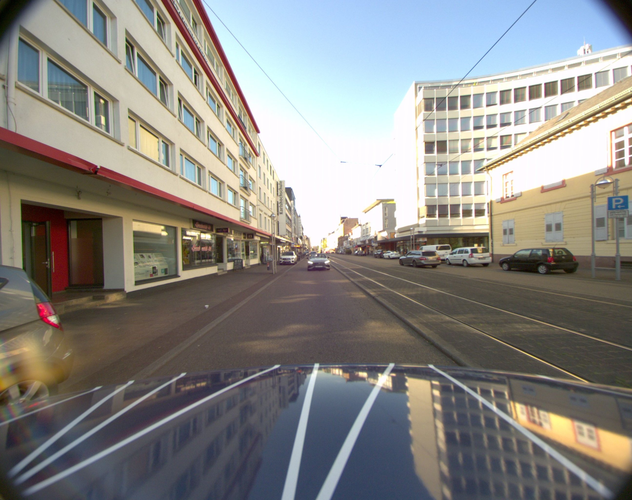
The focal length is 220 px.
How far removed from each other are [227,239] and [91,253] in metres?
11.1

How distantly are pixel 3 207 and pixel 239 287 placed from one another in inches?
281

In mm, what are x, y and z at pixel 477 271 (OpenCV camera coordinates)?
(11313, 1334, 15643)

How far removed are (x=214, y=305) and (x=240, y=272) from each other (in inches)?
447

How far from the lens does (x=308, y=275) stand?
620 inches

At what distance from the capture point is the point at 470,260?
17633 millimetres

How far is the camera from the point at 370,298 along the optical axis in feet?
23.8

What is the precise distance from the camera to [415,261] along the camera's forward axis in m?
18.6

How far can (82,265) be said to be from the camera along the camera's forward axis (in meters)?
8.10

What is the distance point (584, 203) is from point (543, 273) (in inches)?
233

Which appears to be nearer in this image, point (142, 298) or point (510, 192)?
point (142, 298)

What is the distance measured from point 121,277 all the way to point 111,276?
0.33 metres

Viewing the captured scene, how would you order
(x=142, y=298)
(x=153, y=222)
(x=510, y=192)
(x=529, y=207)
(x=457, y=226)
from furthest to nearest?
(x=457, y=226) → (x=510, y=192) → (x=529, y=207) → (x=153, y=222) → (x=142, y=298)

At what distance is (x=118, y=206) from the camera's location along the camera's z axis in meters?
7.47

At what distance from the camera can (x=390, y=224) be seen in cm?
5349

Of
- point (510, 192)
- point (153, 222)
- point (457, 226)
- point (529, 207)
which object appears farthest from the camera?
point (457, 226)

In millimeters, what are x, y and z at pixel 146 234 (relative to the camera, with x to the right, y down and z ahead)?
(-8160, -834, 10598)

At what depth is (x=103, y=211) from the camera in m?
6.95

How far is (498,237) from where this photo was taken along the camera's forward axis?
65.5 ft

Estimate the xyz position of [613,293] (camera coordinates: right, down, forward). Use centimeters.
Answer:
(1022, 141, 765)

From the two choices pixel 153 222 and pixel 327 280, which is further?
pixel 327 280

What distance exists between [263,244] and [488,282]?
2745 centimetres
